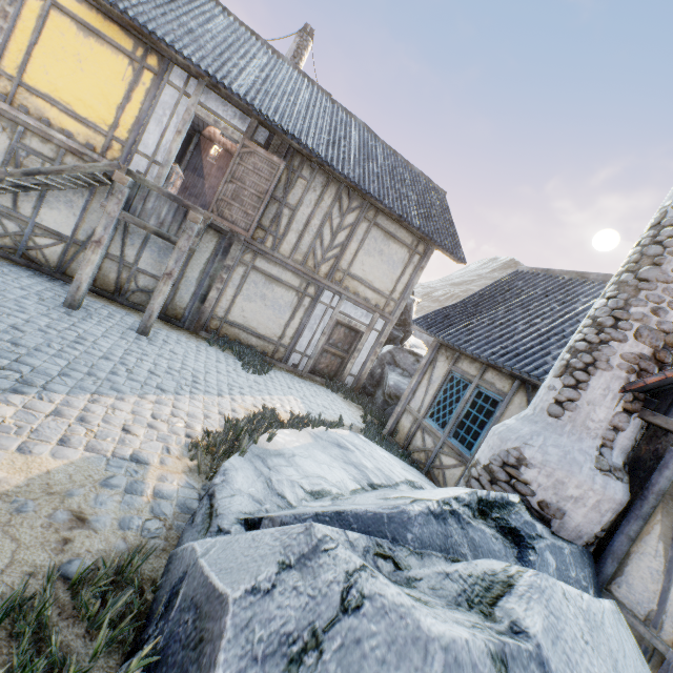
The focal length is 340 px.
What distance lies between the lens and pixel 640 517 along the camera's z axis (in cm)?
379

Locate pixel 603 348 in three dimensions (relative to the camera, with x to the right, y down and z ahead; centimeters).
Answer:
(337, 15, 425)

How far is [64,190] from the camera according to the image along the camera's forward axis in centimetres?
779

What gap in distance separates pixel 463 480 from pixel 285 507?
2935 mm

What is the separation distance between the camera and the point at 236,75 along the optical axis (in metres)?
8.45

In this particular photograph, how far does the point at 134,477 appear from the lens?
11.6 feet

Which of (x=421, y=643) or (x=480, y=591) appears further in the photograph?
(x=480, y=591)

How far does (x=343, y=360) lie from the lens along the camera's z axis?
38.0ft

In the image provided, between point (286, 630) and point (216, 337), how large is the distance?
9002mm

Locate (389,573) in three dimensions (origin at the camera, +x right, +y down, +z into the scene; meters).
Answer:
(0.32, 1.44, 2.05)

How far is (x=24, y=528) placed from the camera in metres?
2.54

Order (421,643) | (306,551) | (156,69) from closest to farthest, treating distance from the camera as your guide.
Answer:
(421,643) → (306,551) → (156,69)

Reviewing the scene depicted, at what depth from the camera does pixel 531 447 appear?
4.28 meters

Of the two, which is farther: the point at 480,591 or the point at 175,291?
the point at 175,291

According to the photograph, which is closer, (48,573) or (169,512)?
(48,573)

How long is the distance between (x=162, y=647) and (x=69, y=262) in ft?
29.7

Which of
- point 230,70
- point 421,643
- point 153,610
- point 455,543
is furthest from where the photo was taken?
point 230,70

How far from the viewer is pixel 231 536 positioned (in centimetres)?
245

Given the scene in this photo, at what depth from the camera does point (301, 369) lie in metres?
11.0

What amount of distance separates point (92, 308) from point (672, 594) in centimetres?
1024

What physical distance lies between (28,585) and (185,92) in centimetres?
967

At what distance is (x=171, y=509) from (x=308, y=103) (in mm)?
11290

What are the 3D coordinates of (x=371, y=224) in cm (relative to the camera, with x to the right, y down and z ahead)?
(110, -349, 1049)
